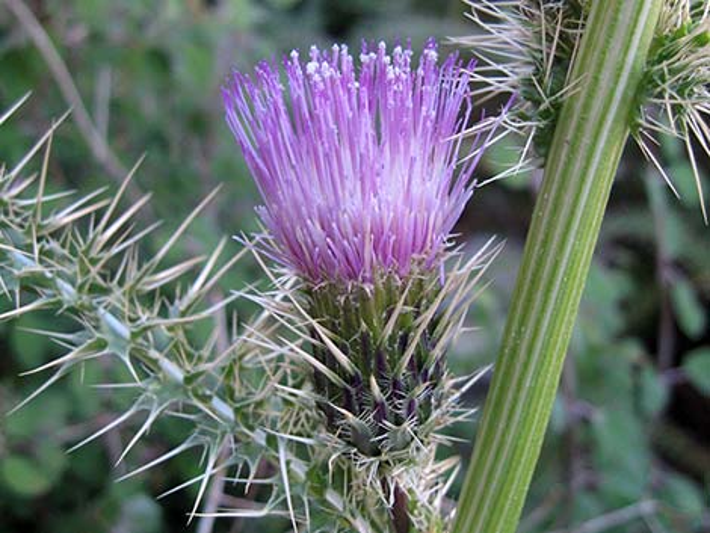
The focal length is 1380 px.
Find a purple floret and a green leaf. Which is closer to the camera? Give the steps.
Purple floret: at (357, 159), depth ≈ 15.3 cm
Green leaf: at (688, 308), depth ≈ 29.7 cm
Compare the depths: 15.3 < 29.7
Closer to the camera: purple floret
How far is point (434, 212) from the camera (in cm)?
15.7
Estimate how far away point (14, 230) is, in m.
0.166
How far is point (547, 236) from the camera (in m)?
0.149
